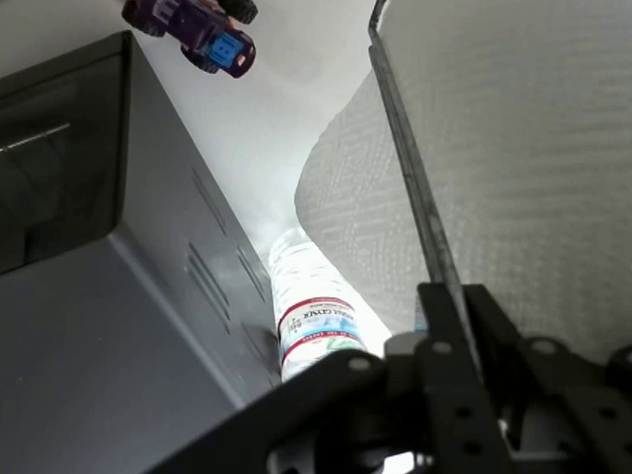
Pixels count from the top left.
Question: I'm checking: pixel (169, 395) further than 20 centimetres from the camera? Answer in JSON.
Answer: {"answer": true}

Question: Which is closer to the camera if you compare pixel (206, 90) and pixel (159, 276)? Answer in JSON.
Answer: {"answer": "pixel (159, 276)"}

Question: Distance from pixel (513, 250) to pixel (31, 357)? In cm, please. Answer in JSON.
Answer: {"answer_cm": 22.9}

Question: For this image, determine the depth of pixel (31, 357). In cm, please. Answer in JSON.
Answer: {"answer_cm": 28.1}

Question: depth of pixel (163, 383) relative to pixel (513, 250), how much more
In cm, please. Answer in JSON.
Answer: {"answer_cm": 15.0}

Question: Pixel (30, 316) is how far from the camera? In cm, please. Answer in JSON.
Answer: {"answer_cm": 26.6}

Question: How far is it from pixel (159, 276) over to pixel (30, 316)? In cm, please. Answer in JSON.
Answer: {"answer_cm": 5.7}

